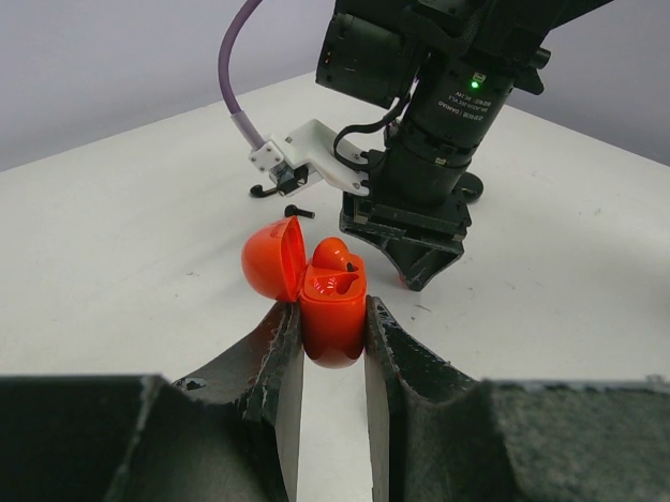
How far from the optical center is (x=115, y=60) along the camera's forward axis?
21.37 inches

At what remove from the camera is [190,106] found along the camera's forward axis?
65.5 centimetres

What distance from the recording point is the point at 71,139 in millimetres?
552

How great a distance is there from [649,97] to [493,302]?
1.572 ft

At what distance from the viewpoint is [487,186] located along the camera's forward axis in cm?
53.2

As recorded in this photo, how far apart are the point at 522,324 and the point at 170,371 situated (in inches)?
11.77

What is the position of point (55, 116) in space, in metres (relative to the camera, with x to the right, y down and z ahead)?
(-0.352, -0.170, 0.524)

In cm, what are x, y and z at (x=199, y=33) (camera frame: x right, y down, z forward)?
(-19.6, -31.6, 60.8)

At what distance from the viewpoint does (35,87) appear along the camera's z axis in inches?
19.47

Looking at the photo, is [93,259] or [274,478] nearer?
[274,478]

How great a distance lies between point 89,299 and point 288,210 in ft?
0.684

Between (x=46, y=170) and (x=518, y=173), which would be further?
(x=518, y=173)

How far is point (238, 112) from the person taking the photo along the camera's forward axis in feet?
0.922

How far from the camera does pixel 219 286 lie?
38.4cm

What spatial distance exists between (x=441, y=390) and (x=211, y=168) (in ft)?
1.639

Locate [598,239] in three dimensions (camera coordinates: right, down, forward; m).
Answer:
(0.298, -0.013, 0.471)

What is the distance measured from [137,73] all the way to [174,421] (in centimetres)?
64.6

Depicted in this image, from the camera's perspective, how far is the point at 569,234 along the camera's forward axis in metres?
0.474

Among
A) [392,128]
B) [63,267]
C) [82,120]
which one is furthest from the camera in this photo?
[82,120]

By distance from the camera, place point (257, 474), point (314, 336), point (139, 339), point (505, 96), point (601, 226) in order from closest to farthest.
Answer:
1. point (257, 474)
2. point (314, 336)
3. point (505, 96)
4. point (139, 339)
5. point (601, 226)

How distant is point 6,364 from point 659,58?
0.842 metres

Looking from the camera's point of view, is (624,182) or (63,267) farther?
(624,182)

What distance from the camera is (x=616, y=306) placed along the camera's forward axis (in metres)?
0.397
